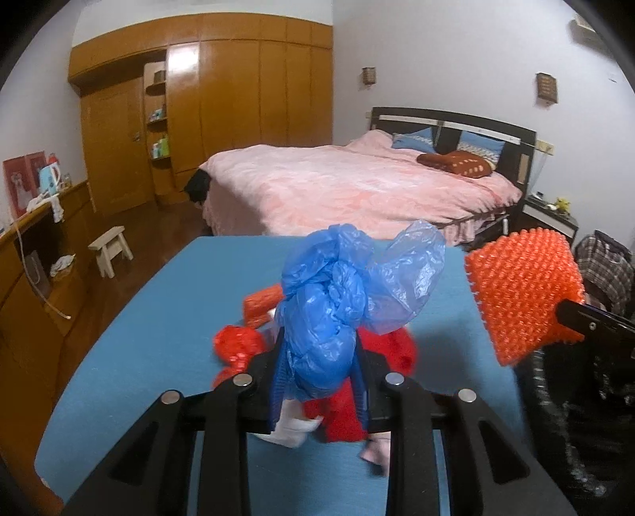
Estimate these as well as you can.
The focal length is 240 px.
Please report how much more distance separates the camera from the point at (412, 143) than from the blue bag at (326, 310). -> About 1.8 m further away.
whats closer to the camera the point at (116, 319) or the point at (419, 272) -> The point at (419, 272) sits closer.
Quick one: depth of the point at (426, 84)? -> Roughly 1.8 m from the viewpoint.
